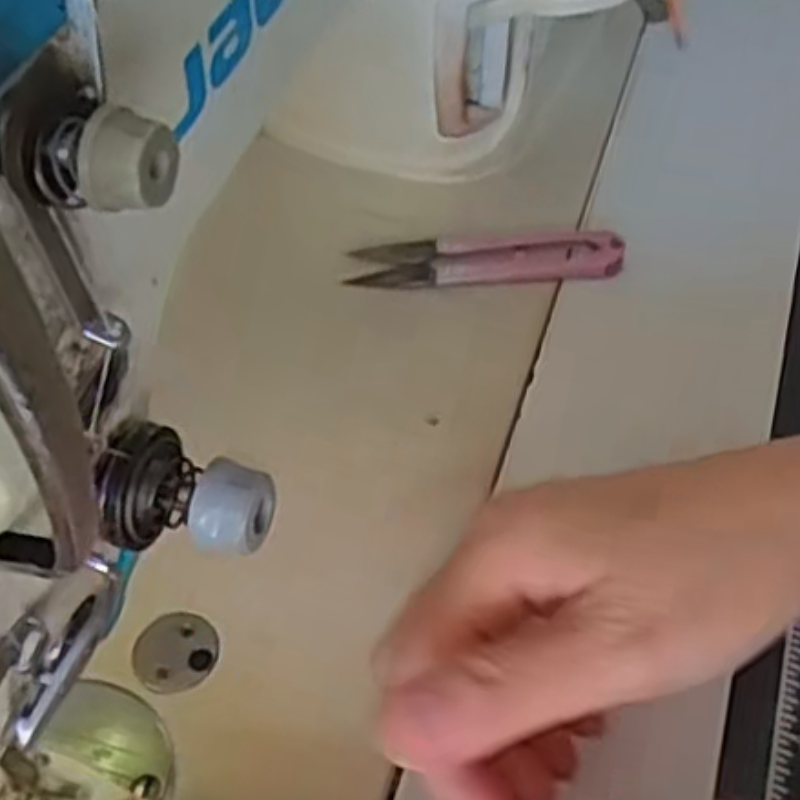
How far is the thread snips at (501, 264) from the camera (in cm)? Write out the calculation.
Opposite edges: (348, 277), (625, 260)
True span ~ 10.2 cm
Apparent span = sqrt((625 - 348)**2 + (277 - 260)**2) = 278 px
Focal length ~ 1120 px
Depth = focal length * true span / apparent span = 1120 * 10.2 / 278 = 41.1 cm
